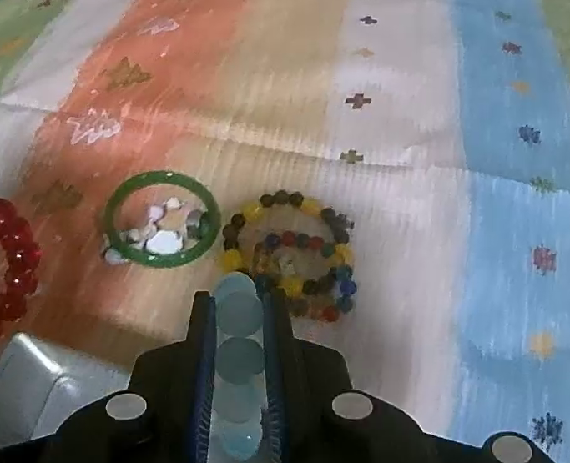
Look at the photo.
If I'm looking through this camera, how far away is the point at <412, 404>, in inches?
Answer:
10.4
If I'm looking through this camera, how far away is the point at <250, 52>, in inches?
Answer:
16.4
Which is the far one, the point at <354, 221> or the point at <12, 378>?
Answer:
point at <354, 221>
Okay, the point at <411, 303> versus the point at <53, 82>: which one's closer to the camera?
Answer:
point at <411, 303>
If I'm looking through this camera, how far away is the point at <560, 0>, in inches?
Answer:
19.6
